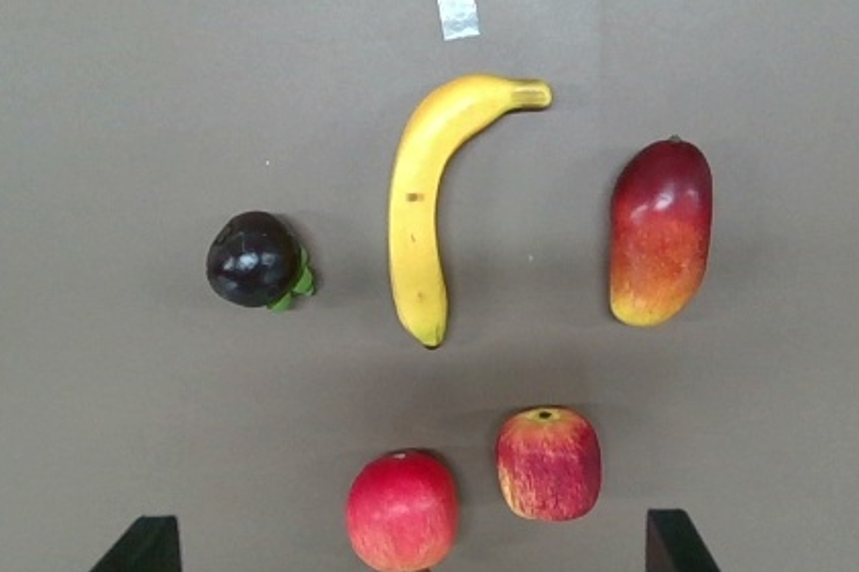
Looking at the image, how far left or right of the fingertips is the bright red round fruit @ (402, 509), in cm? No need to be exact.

Probably 3 cm to the left.

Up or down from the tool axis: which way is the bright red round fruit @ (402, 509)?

Move the gripper down.

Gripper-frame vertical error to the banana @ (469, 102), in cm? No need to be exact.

It's 11 cm up.

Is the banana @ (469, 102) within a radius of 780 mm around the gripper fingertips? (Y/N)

Y.

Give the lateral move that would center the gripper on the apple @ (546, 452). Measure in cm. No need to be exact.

That's 6 cm to the right.

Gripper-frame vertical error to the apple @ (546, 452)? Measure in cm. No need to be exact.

It's 11 cm down in the gripper's frame.

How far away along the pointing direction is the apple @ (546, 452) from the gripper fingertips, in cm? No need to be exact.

The apple @ (546, 452) is 33 cm ahead.

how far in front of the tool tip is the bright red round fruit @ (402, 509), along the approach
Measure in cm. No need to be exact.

33 cm or so.

